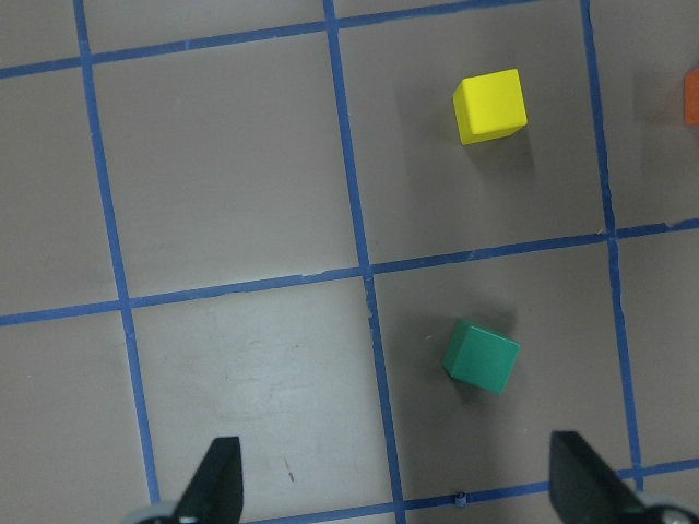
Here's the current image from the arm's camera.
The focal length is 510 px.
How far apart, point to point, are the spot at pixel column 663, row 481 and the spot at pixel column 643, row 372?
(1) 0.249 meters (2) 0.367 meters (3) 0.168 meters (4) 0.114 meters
4
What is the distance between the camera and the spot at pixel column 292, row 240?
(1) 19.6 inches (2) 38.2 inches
1
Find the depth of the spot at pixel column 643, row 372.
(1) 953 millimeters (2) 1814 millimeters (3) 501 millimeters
3
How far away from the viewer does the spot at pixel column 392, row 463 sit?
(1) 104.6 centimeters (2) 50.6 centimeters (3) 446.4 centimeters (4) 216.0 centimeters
2
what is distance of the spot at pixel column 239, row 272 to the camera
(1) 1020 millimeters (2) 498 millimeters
2
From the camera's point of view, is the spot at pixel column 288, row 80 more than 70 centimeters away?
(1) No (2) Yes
1
